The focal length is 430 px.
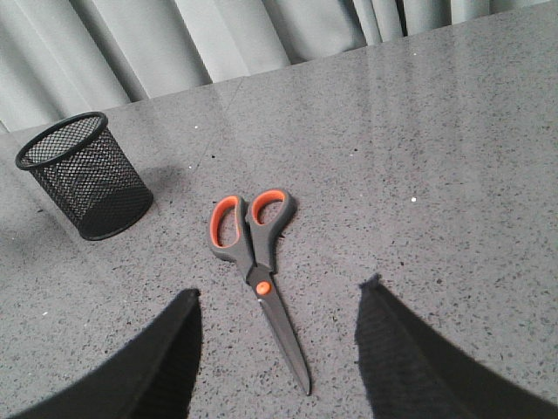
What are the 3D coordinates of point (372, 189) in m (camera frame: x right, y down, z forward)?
(0.075, -0.009, 0.352)

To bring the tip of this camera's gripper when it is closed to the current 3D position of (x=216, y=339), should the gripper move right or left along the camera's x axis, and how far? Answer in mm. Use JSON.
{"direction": "left", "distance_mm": 44}

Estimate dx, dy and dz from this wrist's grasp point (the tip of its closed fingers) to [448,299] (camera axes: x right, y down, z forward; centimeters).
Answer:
(9.7, 2.7, 13.5)

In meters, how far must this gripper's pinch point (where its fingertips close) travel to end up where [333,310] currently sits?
0.164

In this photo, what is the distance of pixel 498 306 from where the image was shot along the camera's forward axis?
23.9 cm

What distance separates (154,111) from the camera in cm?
65.8

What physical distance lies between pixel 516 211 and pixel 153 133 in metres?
0.468

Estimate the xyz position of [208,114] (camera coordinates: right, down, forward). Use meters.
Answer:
(-0.100, -0.117, 0.584)

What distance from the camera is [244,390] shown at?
250 millimetres

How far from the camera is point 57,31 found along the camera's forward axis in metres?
0.657

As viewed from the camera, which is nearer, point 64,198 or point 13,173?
point 64,198

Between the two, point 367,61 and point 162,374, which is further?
point 367,61

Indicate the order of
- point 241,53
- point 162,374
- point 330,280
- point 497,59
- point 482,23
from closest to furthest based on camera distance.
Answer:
point 162,374, point 330,280, point 497,59, point 482,23, point 241,53

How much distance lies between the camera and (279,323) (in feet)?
0.896

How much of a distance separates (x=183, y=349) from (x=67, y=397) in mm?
27

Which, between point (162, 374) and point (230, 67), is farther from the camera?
point (230, 67)

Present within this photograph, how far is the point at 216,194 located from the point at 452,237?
228 mm

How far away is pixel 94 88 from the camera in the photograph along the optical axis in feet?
2.354

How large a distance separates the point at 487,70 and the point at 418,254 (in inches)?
10.18

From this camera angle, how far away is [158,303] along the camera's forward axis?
1.080 feet

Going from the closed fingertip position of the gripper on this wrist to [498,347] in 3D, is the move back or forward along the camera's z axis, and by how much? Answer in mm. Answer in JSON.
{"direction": "forward", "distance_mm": 105}

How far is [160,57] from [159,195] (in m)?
0.305

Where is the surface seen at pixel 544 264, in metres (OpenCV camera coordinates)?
(0.152, 0.037, 0.251)

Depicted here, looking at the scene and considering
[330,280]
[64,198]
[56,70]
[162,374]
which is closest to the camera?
[162,374]

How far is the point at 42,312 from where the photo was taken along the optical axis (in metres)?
0.364

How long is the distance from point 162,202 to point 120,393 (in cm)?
39.2

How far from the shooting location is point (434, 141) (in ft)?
1.232
